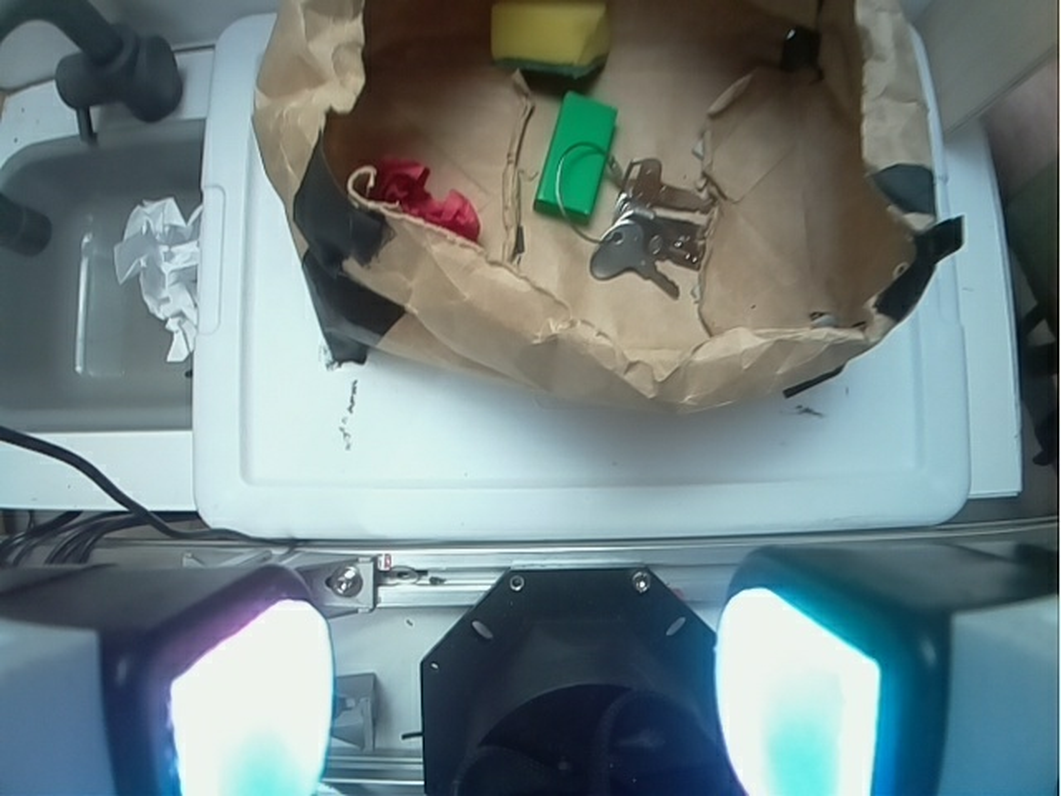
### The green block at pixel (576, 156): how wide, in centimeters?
Just about 3.0cm.

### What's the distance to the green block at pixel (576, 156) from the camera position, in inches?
It's about 10.9in away.

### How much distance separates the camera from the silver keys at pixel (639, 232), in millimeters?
Estimated at 285mm.

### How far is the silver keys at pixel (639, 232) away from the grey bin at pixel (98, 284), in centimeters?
roughly 33.6cm

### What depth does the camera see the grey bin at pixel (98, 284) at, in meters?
The depth is 0.335m.

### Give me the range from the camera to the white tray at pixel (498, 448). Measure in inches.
The camera is 11.2in from the white tray at pixel (498, 448).

